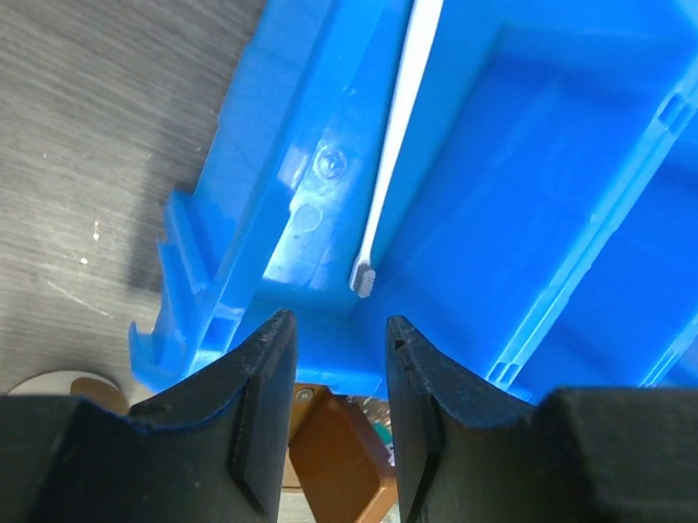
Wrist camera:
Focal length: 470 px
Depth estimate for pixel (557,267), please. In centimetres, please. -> Close to 21 centimetres.
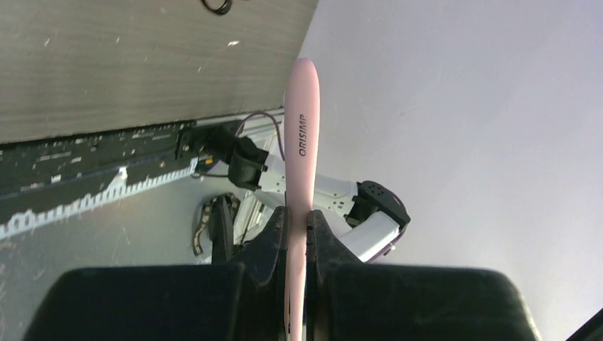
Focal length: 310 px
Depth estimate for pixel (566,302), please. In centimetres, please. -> Close to 75 centimetres.
